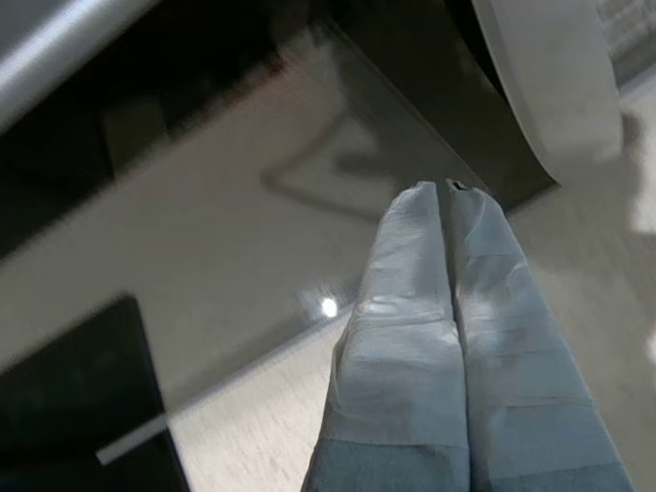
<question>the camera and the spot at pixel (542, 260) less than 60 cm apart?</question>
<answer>Yes</answer>
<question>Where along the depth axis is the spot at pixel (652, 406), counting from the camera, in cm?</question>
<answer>I'd say 29.8 cm.</answer>
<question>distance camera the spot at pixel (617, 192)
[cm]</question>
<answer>Its depth is about 32.3 cm.</answer>
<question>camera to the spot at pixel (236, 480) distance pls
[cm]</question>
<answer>40.9 cm.</answer>
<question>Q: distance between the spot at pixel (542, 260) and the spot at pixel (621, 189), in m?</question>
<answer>approx 0.058 m</answer>
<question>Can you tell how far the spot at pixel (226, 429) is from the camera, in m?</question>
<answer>Its depth is about 0.418 m.</answer>
